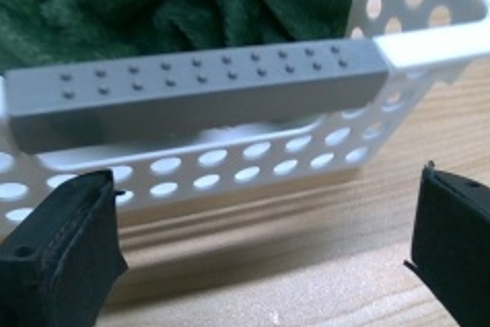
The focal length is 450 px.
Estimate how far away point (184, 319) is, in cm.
13.7
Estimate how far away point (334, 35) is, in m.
0.17
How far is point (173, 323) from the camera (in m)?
0.14
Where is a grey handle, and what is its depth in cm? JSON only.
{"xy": [196, 89], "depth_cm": 8.8}
